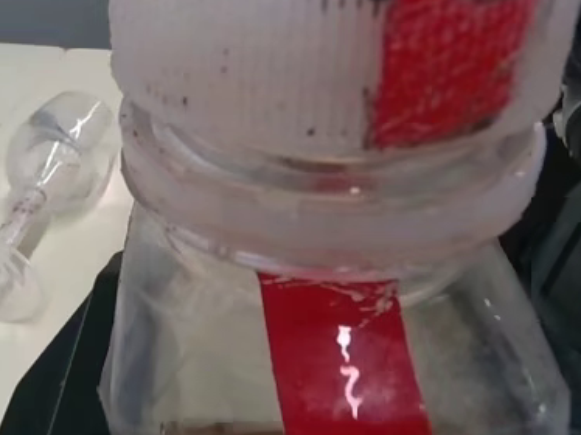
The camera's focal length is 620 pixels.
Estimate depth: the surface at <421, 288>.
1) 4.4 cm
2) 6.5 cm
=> 2
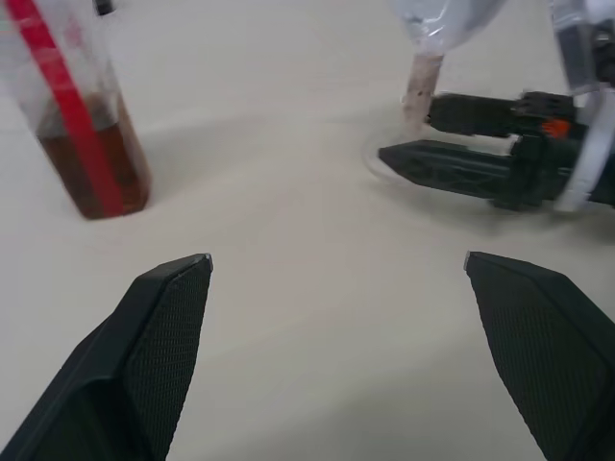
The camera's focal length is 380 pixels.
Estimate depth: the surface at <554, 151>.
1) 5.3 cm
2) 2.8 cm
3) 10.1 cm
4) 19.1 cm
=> 4
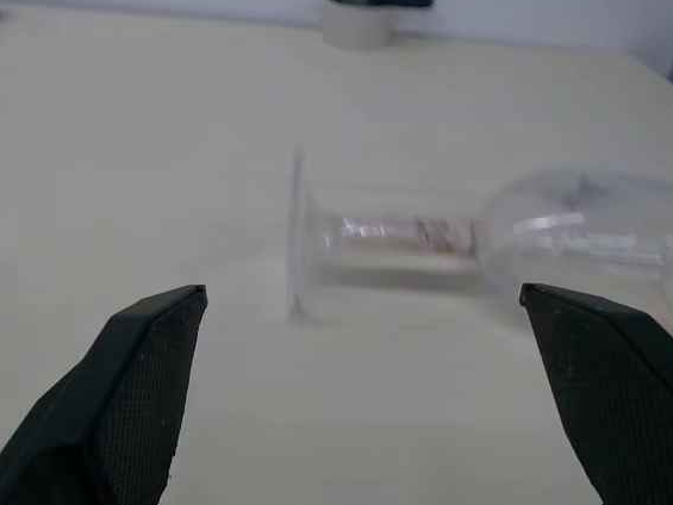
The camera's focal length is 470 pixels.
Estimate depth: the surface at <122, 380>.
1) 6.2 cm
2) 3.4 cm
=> 1
